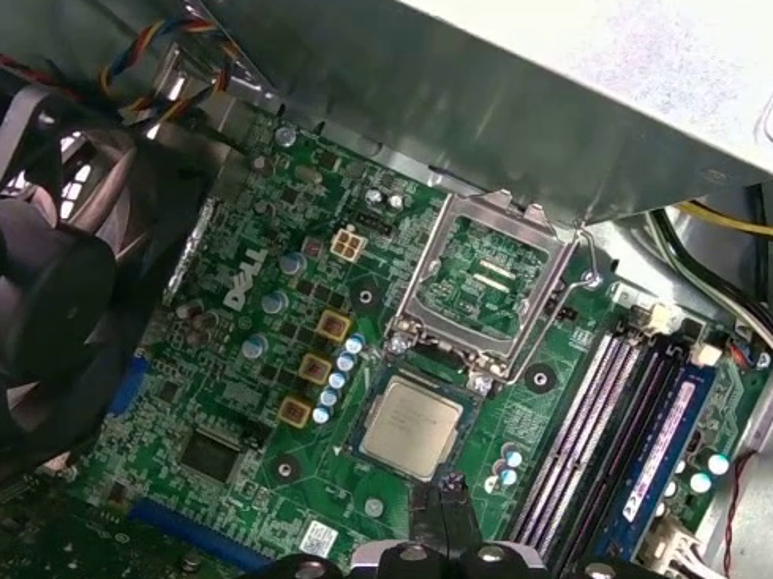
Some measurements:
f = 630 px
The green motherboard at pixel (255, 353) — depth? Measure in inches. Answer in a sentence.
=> From the lens, the green motherboard at pixel (255, 353) is about 9.4 inches away.
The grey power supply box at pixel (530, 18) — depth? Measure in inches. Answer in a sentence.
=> From the lens, the grey power supply box at pixel (530, 18) is about 4.1 inches away.
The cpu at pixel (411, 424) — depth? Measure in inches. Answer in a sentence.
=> From the lens, the cpu at pixel (411, 424) is about 9.4 inches away.
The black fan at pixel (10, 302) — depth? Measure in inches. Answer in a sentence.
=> From the lens, the black fan at pixel (10, 302) is about 5.3 inches away.
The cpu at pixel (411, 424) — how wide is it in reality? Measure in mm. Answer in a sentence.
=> The cpu at pixel (411, 424) is roughly 34 millimeters across.
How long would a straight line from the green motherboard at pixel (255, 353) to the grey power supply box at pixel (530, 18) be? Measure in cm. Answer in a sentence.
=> distance from the green motherboard at pixel (255, 353) to the grey power supply box at pixel (530, 18) is roughly 17.2 centimeters
